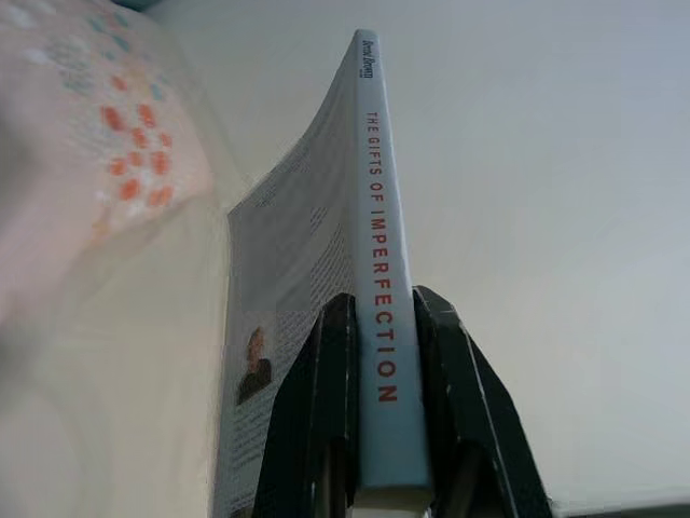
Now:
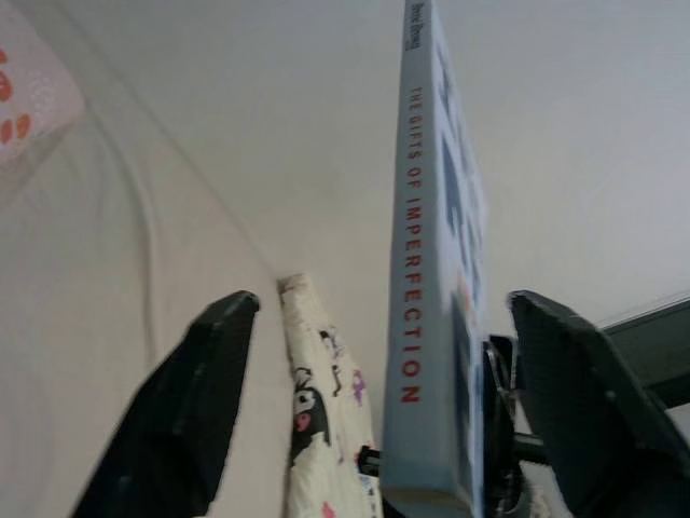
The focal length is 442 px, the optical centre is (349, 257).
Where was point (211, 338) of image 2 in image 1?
on the gripper
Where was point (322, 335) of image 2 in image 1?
hidden
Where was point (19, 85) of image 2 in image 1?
[172, 163]
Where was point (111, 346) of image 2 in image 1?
[180, 401]
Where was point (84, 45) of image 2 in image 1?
[221, 138]
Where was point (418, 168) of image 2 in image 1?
moved
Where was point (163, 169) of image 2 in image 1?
hidden
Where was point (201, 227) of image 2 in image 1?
hidden
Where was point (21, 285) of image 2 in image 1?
[124, 326]
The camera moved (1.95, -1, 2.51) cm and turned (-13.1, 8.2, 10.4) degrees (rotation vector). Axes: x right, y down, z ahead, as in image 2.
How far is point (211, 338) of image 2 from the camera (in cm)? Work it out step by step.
Match in image 1: it moves with the camera, so can't triangulate
Depth by eye ≈ 8.2 cm
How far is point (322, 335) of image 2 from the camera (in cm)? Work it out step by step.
Match in image 1: hidden, so can't triangulate
Depth by eye ≈ 126.5 cm
